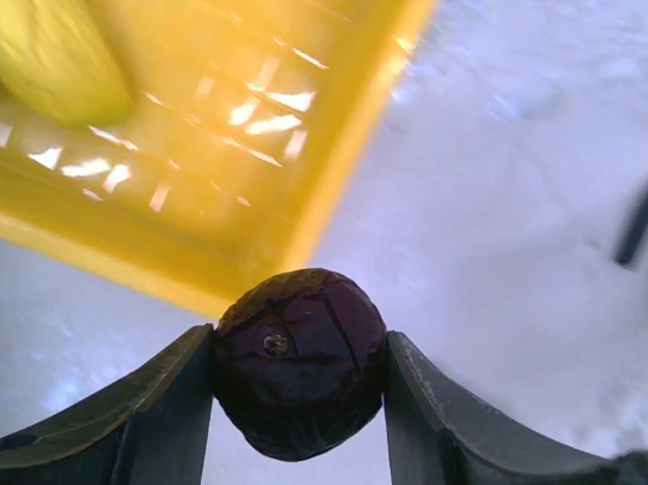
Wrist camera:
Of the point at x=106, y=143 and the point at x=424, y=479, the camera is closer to the point at x=424, y=479.
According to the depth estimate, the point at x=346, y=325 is 13 cm from the camera.
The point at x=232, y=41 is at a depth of 26 cm.
